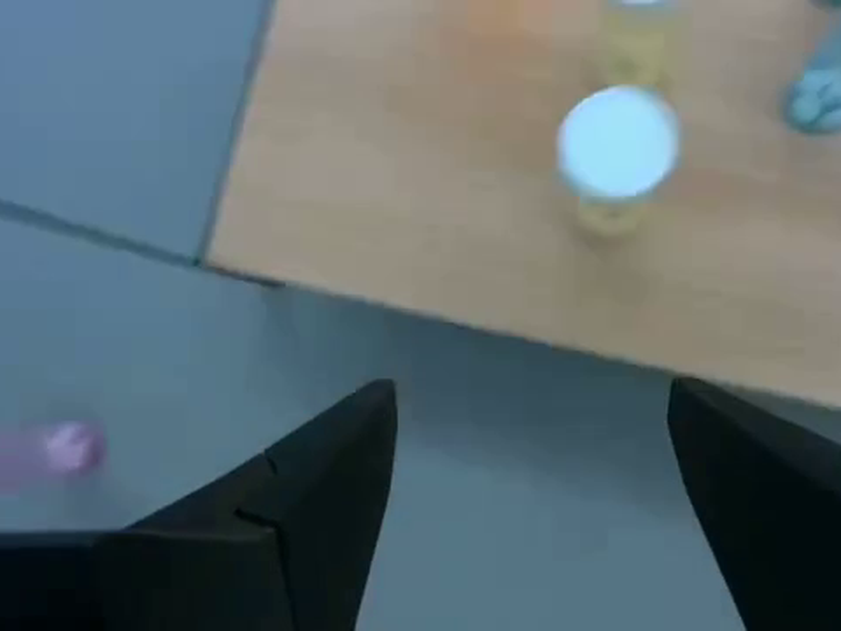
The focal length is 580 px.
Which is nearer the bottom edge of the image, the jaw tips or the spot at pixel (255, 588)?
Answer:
The spot at pixel (255, 588) is nearer the bottom of the image than the jaw tips.
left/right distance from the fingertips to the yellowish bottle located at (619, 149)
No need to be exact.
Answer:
2 cm to the right, roughly.
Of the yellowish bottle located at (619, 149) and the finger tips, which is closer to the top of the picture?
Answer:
The yellowish bottle located at (619, 149) is nearer the top of the picture than the finger tips.
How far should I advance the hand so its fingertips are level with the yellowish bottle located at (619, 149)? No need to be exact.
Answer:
About 4 cm.
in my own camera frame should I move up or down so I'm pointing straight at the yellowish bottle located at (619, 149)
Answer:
It's up.
